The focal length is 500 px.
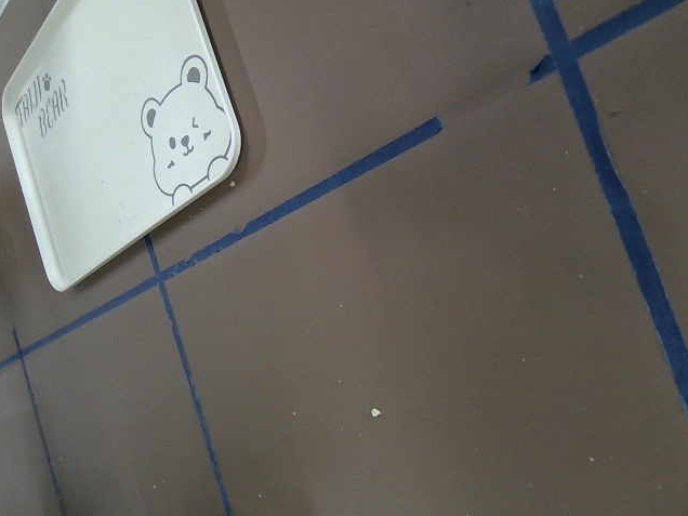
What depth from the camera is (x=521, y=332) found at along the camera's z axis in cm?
28.0

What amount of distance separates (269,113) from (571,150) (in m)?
0.216

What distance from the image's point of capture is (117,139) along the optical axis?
49.9 cm

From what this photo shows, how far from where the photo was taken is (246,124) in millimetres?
390

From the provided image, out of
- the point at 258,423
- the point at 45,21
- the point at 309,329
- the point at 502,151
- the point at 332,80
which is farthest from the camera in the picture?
the point at 45,21

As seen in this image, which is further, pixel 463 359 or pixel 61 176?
pixel 61 176

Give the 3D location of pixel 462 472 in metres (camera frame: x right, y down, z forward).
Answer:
(0.074, 0.134, 0.313)

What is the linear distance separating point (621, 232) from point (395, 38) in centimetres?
17.0

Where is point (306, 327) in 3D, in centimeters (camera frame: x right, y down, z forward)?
(-2.8, 5.2, 37.9)

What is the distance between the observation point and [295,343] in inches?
15.24

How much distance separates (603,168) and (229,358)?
0.326 meters

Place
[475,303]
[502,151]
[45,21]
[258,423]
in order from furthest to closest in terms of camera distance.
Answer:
1. [45,21]
2. [258,423]
3. [475,303]
4. [502,151]

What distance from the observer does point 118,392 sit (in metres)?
0.566

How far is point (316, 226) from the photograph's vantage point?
0.360 m

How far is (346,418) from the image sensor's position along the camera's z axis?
0.365 m

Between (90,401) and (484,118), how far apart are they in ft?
1.879

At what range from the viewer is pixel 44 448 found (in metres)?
0.720

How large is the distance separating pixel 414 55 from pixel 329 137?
3.11 inches

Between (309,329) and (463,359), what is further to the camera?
(309,329)

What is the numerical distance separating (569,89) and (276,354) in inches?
10.96

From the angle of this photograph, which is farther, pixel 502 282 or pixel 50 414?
pixel 50 414

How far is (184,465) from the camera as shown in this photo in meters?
0.503

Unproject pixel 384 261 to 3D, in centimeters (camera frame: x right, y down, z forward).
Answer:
(2.7, 0.2, 32.9)
